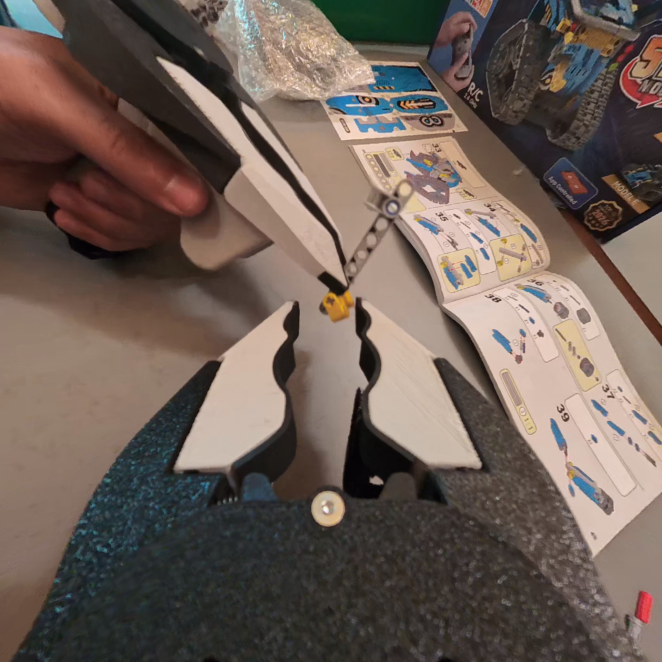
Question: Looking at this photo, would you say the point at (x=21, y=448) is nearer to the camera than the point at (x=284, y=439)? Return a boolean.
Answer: False

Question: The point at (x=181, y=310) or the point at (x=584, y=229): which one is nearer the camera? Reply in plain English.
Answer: Between the point at (x=181, y=310) and the point at (x=584, y=229), the one closer to the camera is the point at (x=181, y=310).

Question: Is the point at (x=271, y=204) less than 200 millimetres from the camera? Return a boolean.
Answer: True

